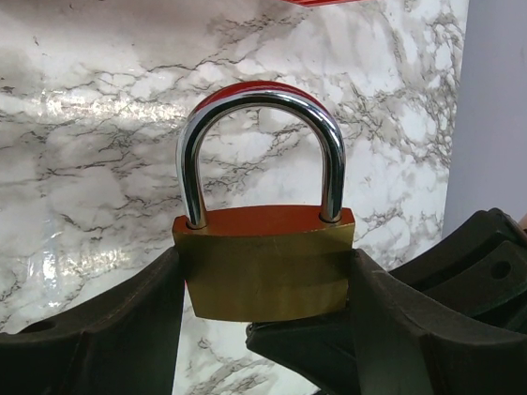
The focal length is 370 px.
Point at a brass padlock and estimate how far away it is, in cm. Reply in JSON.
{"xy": [260, 263], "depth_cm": 13.5}
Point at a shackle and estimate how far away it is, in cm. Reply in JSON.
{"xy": [260, 94], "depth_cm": 11.3}
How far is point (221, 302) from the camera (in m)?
0.144
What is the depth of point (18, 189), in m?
0.204
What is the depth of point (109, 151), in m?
0.235
